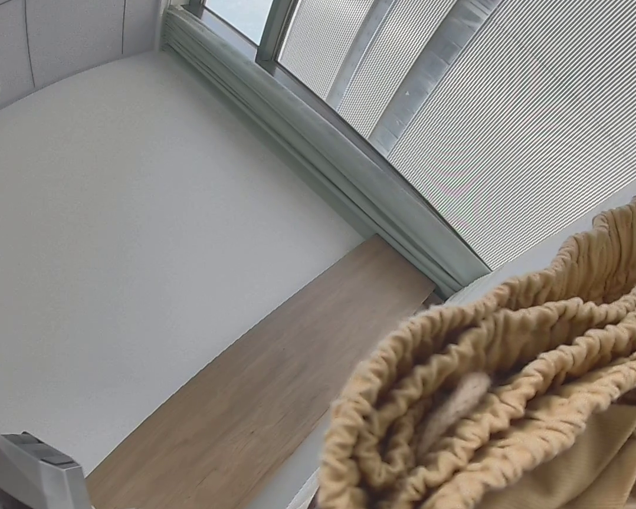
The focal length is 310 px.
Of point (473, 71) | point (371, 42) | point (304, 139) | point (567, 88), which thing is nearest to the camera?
point (567, 88)

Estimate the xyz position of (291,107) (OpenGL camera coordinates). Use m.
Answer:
(-0.144, 0.688, -1.419)

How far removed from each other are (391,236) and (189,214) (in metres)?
0.883

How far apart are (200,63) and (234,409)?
186.4 cm

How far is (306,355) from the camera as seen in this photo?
1041 mm

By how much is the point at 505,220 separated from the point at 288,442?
1.143m

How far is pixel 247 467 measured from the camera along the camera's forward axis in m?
0.788

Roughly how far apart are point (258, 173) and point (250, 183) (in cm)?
8.7

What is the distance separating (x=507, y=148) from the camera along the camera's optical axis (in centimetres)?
96.6

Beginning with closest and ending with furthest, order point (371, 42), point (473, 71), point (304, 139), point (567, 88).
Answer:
point (567, 88) → point (473, 71) → point (371, 42) → point (304, 139)

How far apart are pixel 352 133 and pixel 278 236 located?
0.603 m

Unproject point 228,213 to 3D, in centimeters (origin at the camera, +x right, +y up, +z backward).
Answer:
(-39.5, 18.3, -137.2)

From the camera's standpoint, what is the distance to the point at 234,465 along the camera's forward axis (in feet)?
2.571

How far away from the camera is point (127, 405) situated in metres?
0.842

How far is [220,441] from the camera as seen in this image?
2.685 ft

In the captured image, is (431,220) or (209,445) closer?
(209,445)

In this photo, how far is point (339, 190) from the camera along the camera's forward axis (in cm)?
146.6

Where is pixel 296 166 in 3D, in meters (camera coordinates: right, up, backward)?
(-0.119, 0.454, -1.602)

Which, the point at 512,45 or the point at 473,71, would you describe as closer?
the point at 512,45

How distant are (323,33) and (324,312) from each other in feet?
4.213

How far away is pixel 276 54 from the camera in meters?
1.602

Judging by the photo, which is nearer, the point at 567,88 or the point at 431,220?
the point at 567,88

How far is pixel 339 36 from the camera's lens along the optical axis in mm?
1291
